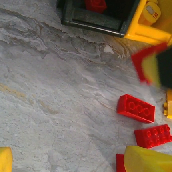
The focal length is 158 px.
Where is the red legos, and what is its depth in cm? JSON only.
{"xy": [135, 108], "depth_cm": 26.5}
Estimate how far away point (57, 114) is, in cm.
23.6
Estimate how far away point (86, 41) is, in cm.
28.9
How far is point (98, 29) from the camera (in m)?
0.27
